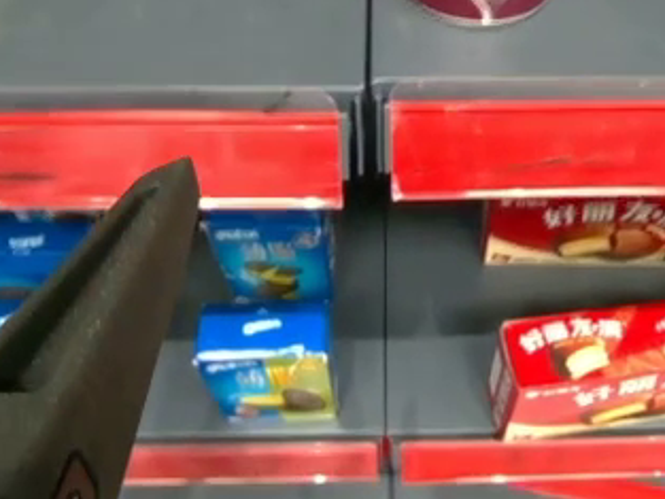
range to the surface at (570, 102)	28.6 cm
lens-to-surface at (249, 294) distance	67.0 cm
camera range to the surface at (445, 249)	72.7 cm
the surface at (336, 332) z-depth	68.6 cm
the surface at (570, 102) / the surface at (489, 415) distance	40.3 cm
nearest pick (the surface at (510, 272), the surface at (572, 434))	the surface at (572, 434)
